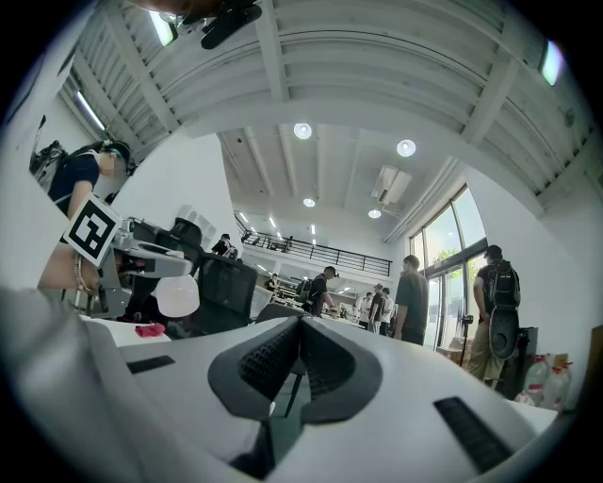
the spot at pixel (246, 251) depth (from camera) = 667.0 cm
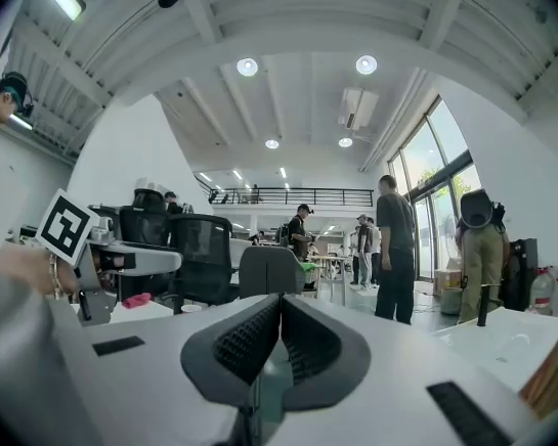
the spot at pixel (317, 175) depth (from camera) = 640.3 cm
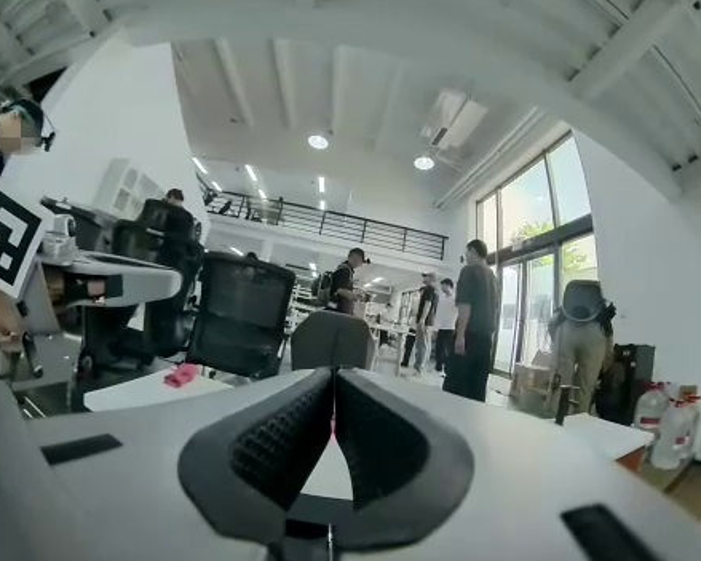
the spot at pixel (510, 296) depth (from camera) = 492.7 cm
